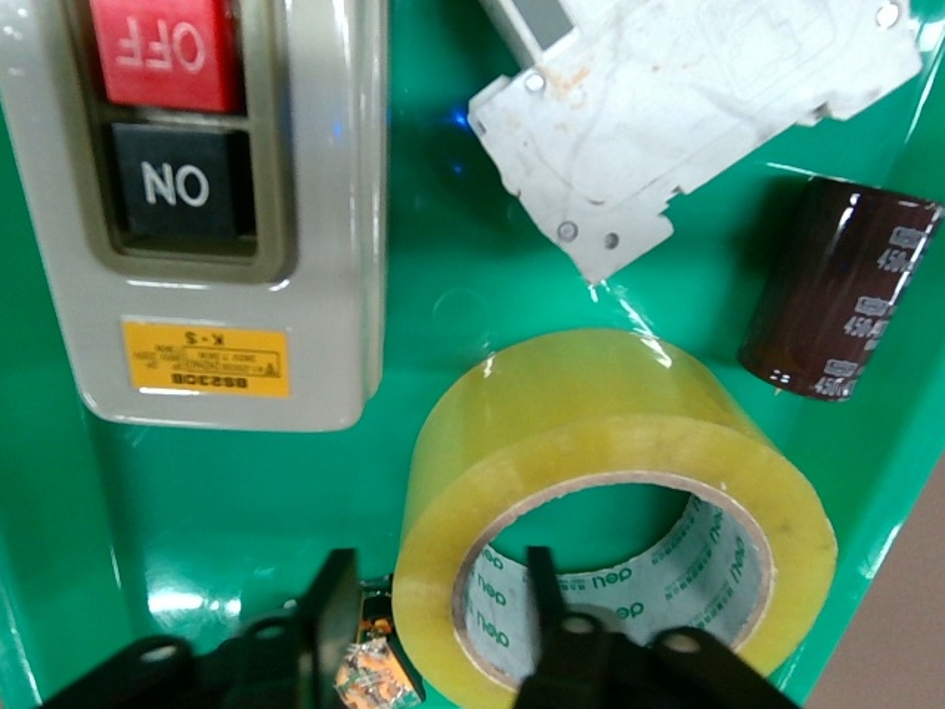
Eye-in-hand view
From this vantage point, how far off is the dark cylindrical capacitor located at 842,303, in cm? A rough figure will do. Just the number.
13
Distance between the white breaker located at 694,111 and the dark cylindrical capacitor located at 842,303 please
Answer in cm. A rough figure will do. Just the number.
6
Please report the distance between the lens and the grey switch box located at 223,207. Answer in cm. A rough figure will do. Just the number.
9
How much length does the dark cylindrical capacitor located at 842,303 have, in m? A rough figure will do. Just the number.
0.05
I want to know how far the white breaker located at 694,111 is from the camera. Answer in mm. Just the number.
107
